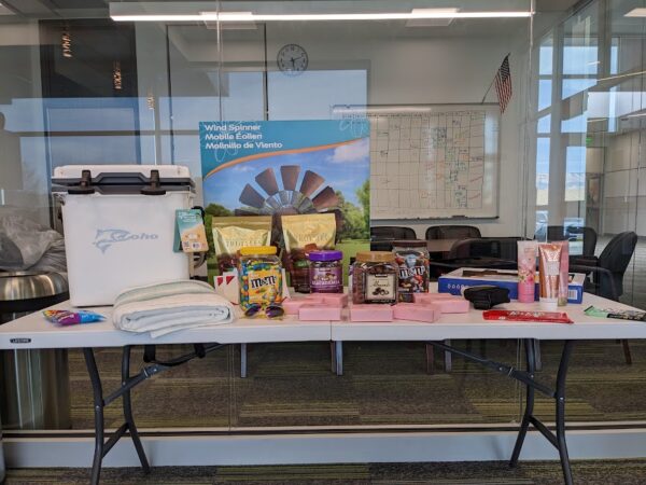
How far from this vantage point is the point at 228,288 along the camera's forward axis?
1.25 meters

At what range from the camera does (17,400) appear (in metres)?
1.74

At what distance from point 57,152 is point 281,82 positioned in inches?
84.4

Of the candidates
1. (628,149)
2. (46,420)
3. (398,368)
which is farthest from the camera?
(628,149)

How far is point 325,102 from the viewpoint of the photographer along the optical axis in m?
3.99

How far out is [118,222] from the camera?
1.18 metres

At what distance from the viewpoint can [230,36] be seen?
13.0ft

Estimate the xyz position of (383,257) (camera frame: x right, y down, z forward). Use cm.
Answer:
(16, 4, 109)

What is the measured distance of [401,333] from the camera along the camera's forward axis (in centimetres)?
97

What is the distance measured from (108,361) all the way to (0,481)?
4.27 ft

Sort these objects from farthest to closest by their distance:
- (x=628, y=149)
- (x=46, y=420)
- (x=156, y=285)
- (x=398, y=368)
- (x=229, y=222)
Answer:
(x=628, y=149)
(x=398, y=368)
(x=46, y=420)
(x=229, y=222)
(x=156, y=285)

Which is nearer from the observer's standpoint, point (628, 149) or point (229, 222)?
point (229, 222)

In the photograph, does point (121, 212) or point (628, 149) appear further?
point (628, 149)

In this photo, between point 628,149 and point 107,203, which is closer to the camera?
point 107,203

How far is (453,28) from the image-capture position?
168 inches

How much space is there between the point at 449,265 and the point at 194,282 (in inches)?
77.6

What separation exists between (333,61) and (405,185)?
146cm

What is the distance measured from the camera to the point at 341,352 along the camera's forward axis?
8.86 ft

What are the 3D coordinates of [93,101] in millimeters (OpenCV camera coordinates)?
(-2133, -1304, 3781)

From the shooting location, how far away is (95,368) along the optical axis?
122 cm

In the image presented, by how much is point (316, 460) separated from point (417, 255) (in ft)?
3.21

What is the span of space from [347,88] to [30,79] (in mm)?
2957

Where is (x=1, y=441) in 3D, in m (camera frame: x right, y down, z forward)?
(-1.17, 0.72, 1.49)
